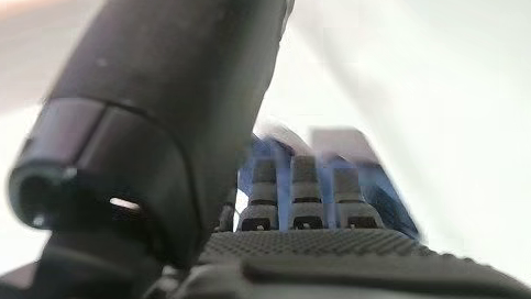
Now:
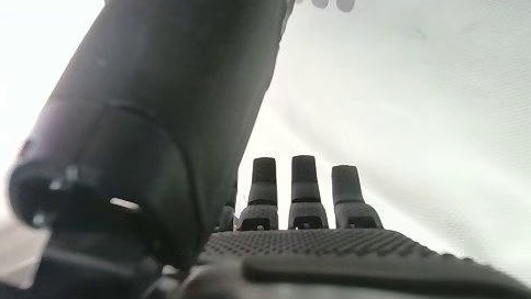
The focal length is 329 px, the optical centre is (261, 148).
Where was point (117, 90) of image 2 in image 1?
on the gripper
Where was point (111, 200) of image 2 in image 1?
on the gripper
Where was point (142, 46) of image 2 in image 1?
on the gripper
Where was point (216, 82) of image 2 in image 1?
on the gripper
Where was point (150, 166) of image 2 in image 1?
on the gripper
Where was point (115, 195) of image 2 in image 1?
on the gripper
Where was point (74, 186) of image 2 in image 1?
on the gripper
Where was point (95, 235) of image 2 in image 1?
on the gripper
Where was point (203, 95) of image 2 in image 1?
on the gripper
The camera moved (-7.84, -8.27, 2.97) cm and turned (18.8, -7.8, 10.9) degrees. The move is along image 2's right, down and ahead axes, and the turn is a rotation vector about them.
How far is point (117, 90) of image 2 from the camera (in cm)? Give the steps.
In image 1: it moves with the camera, so can't triangulate
Depth ~ 5.2 cm
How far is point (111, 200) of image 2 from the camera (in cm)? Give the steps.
In image 1: it moves with the camera, so can't triangulate
Depth ~ 4.9 cm
